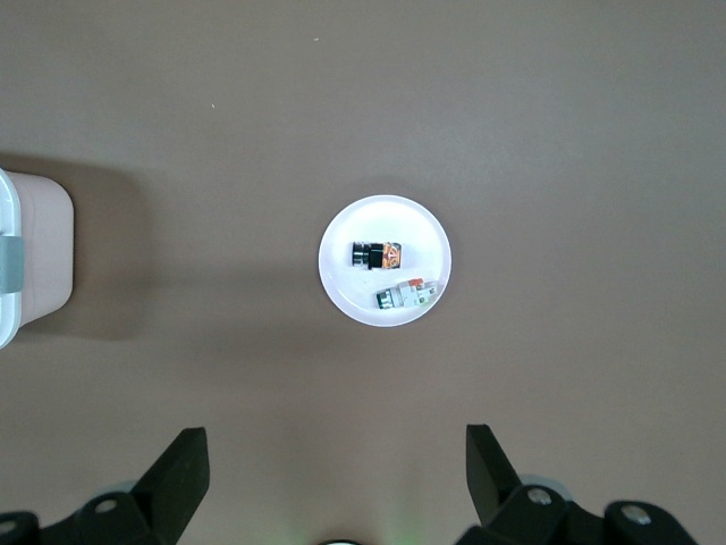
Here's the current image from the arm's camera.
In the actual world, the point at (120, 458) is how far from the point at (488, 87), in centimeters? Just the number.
78.1

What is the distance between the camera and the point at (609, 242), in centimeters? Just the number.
61.5

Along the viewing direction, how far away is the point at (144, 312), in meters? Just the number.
0.651

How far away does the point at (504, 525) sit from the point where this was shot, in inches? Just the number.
3.7

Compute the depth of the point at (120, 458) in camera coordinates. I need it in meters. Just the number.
0.689

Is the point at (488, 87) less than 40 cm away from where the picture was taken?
No

